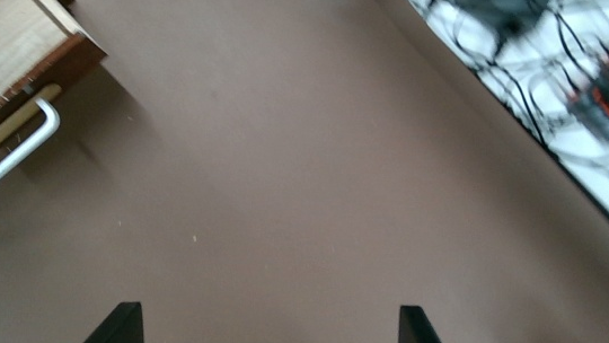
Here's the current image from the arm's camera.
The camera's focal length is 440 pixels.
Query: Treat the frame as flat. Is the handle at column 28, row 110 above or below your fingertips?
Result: Above
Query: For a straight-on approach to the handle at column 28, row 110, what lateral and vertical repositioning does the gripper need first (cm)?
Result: Left: 27.4 centimeters, up: 7.5 centimeters
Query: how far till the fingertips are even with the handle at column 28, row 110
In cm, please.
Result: About 30.2 centimeters
